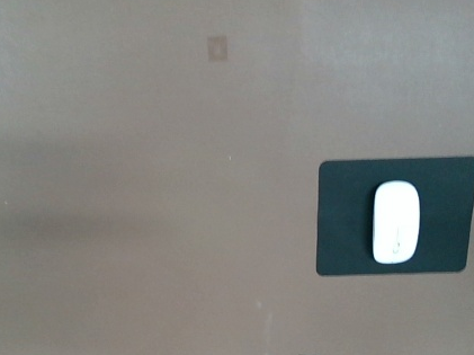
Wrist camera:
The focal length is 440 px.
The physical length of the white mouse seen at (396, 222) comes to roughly 111 millimetres.
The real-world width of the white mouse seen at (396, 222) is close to 60 millimetres.
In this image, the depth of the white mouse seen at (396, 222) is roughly 566 millimetres.
